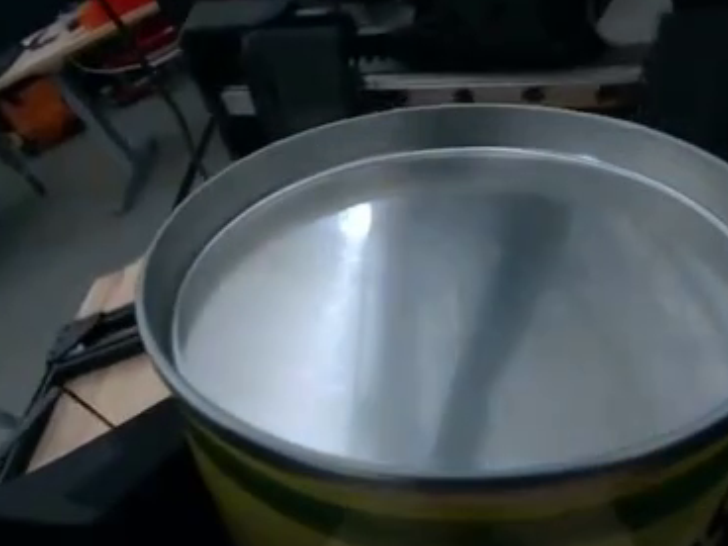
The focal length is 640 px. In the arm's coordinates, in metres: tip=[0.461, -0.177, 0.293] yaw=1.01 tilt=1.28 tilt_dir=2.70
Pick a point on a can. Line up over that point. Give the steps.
Can: pixel (471, 299)
Spot straight below the gripper: (473, 396)
Offset right in the picture ≈ 0.009 m
Offset up in the picture ≈ -0.012 m (as if seen from straight overhead; perspective puts the point's pixel above the landing spot)
Picture right, in the arm's axes = (cos(yaw), sin(yaw)) = (cos(1.01), sin(1.01)) = (0.532, 0.847)
Picture up, in the arm's axes = (-sin(yaw), cos(yaw)) = (-0.847, 0.532)
Move = offset right × picture right + offset up × picture up = 0.009 × (0.532, 0.847) + (-0.012) × (-0.847, 0.532) = (0.015, 0.001) m
New position = tip + move = (0.461, -0.177) + (0.015, 0.001) = (0.476, -0.176) m
Distance to move = √(0.015² + 0.001²) = 0.015 m
Lined up already (within 0.02 m)? 0.015 < 0.02, so yes
